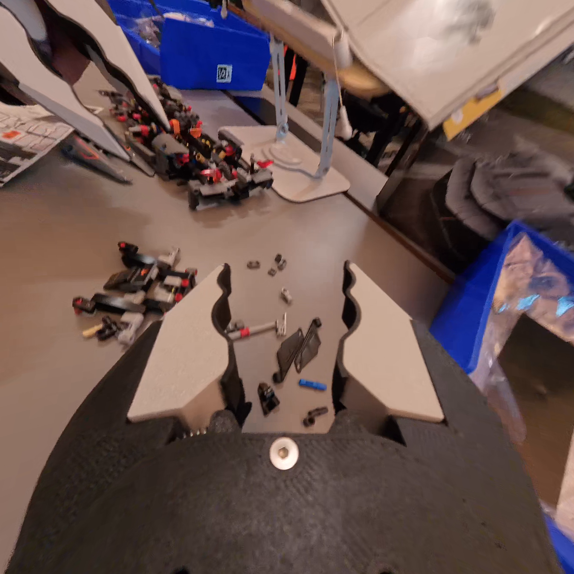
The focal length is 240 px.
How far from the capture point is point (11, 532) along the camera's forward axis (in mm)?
121

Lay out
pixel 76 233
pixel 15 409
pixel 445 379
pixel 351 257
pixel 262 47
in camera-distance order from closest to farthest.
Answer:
pixel 445 379 → pixel 15 409 → pixel 76 233 → pixel 351 257 → pixel 262 47

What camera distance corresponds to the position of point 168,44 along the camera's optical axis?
0.426 m

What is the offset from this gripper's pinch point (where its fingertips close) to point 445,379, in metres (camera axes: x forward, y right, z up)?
(-0.084, 0.045, -0.041)

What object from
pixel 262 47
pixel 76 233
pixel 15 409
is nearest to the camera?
pixel 15 409

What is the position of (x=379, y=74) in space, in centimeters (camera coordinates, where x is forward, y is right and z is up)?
(23.4, 9.0, 20.7)

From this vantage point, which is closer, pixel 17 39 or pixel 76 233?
pixel 17 39

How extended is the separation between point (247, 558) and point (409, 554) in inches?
1.00

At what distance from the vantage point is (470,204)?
32.5cm

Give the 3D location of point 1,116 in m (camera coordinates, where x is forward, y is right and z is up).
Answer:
(0.283, -0.335, 0.200)

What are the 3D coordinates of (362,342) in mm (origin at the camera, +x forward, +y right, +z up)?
(81, 25, -19)

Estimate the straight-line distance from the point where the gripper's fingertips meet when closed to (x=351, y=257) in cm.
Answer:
20.1

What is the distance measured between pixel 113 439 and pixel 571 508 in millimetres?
297

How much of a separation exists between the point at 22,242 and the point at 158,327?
9.09 inches

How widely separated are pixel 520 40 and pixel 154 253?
36.8 centimetres

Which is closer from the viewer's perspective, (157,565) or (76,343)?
(157,565)

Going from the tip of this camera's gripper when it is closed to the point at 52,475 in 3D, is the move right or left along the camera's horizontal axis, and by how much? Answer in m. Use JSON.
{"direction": "left", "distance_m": 0.048}

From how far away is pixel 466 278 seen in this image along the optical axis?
301mm

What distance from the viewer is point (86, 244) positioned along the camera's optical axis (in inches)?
8.98

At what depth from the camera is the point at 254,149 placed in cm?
42.9

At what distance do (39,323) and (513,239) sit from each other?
1.599 ft

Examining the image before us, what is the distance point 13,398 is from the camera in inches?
5.92

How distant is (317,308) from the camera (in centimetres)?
26.1

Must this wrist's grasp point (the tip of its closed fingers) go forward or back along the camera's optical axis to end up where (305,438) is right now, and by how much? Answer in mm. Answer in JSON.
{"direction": "back", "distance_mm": 101}

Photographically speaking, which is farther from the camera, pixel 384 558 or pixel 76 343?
pixel 76 343

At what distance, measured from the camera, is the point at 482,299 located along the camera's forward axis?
0.625 ft

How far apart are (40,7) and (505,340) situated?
0.484 m
